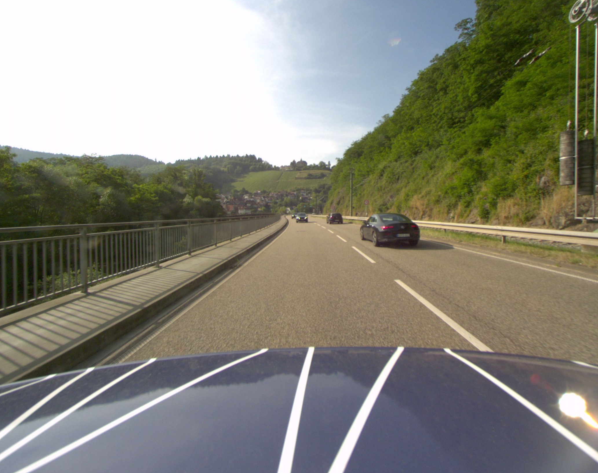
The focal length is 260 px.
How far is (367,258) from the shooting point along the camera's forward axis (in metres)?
9.09

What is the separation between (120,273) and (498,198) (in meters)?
24.7

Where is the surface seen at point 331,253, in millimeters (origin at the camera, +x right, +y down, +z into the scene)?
(1331, 661, 10584)

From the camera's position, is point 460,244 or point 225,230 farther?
point 225,230

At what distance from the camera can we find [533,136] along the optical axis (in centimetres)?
1878

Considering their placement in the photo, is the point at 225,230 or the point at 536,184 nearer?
the point at 225,230

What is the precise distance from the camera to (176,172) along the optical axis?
237 feet

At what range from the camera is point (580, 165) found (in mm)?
7023

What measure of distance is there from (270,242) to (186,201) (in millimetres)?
53023

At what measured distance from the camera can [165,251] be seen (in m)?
7.63

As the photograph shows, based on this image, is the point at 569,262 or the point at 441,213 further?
the point at 441,213

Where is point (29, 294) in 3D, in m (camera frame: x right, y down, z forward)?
(-3.82, 0.80, 4.04)

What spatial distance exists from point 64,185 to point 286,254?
31.2 metres

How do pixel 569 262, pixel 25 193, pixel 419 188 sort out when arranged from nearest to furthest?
pixel 569 262 → pixel 25 193 → pixel 419 188

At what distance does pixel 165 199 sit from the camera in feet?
172

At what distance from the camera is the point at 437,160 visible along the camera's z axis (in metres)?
36.2

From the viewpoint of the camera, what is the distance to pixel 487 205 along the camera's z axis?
70.7 ft

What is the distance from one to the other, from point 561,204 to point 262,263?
57.9 feet

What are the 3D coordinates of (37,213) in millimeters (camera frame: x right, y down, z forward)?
(-28867, -2636, 30681)

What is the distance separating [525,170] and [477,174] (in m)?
7.79

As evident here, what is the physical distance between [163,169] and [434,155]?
66.4 meters

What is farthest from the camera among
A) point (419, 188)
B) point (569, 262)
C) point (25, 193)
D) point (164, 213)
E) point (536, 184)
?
point (164, 213)

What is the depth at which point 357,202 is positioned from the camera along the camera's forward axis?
6682cm
